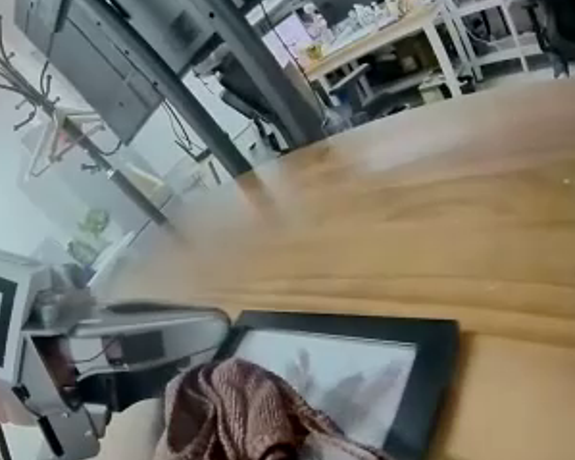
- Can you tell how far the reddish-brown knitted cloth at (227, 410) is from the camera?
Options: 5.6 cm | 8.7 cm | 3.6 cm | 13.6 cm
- 8.7 cm
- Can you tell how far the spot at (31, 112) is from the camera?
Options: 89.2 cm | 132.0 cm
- 89.2 cm
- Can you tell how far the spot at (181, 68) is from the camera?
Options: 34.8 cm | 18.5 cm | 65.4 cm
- 65.4 cm
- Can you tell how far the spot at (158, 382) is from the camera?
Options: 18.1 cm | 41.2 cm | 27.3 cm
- 18.1 cm
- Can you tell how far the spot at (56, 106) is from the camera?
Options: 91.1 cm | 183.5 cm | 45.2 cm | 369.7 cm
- 91.1 cm
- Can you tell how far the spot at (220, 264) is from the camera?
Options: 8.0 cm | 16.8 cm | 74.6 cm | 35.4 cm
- 35.4 cm
